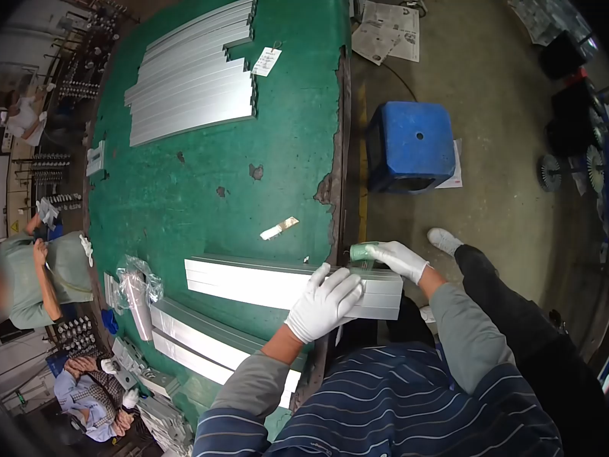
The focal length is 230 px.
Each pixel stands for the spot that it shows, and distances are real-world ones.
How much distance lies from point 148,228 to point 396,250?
0.702m

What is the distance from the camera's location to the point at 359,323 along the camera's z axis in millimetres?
841

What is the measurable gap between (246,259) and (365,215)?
76.6 centimetres

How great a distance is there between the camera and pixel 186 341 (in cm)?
53.2

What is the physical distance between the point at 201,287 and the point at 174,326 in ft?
0.593

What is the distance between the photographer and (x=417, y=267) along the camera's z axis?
416 mm

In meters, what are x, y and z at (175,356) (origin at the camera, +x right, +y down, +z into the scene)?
(-0.391, 0.389, 0.552)

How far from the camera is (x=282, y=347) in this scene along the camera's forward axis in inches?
14.80

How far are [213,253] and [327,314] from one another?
34.3 centimetres

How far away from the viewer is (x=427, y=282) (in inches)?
15.62

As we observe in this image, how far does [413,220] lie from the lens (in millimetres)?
1096

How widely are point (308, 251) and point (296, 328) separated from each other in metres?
0.177

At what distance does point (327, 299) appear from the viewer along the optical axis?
1.298 ft

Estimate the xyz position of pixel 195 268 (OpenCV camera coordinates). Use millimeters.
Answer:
(-260, 94, 509)

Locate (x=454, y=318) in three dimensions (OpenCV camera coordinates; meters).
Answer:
(0.262, 0.155, 0.323)

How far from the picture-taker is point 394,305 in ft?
1.323

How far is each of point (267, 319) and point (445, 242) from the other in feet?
2.966

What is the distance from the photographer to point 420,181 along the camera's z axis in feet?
3.707
